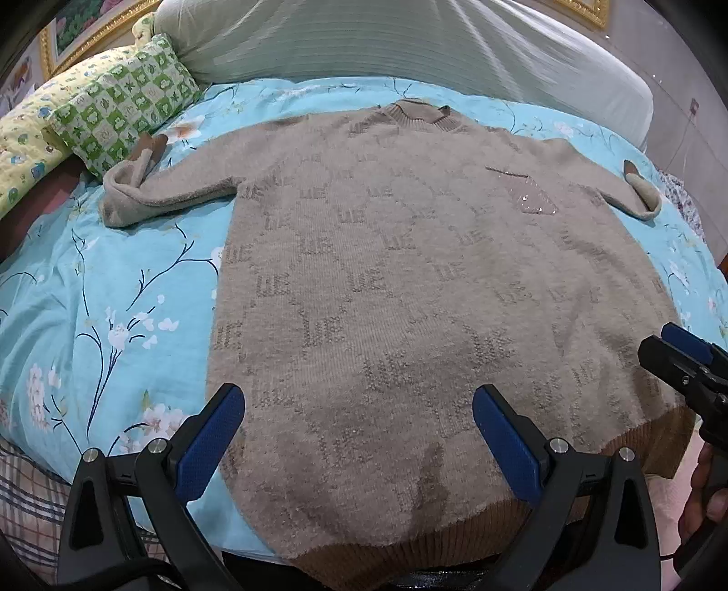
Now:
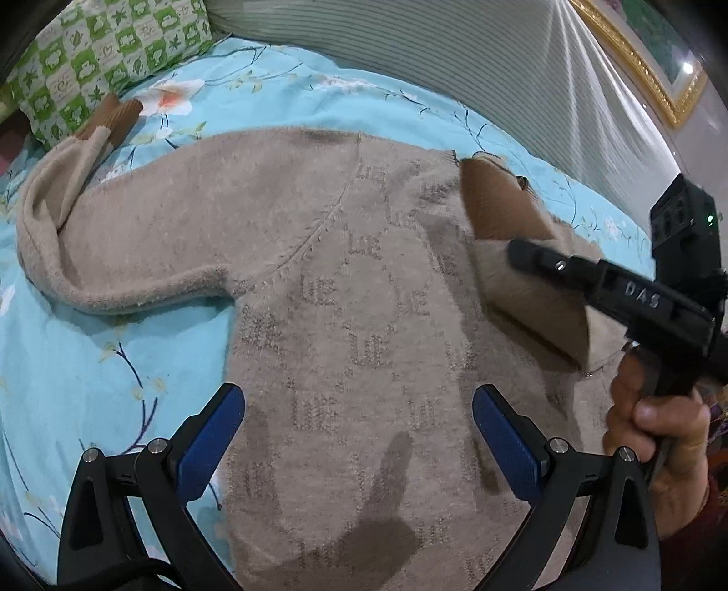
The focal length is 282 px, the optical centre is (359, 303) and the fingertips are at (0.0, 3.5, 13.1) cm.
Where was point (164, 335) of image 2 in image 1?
[200, 215]
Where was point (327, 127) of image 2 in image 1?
[287, 117]
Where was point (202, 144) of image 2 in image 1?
[212, 142]
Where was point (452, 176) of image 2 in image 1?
[371, 115]
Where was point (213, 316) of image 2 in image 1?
[227, 204]
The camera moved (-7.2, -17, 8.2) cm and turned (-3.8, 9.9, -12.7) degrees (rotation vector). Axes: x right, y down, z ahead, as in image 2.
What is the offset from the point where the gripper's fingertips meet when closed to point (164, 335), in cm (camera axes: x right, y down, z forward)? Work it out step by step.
In image 1: (200, 215)
Lens distortion: too large to triangulate
Estimated depth ≈ 13.8 cm
Right of the camera ≈ -11.6 cm
Down from the camera ≈ 1.9 cm
Offset = (right, down, depth) − fingertips = (-11.6, 1.9, 13.8) − (0.0, 3.5, 13.1) = (-11.6, -1.6, 0.7) cm
Would closing now pinch that exact spot? no
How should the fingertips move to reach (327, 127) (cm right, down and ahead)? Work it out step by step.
In image 1: (287, 117)
Lens distortion: too large to triangulate
Estimated depth ≈ 25.4 cm
Right of the camera ≈ -3.4 cm
Down from the camera ≈ -18.7 cm
Offset = (right, down, depth) − fingertips = (-3.4, -18.7, 25.4) − (0.0, 3.5, 13.1) = (-3.4, -22.2, 12.3) cm
Would closing now pinch that exact spot? no
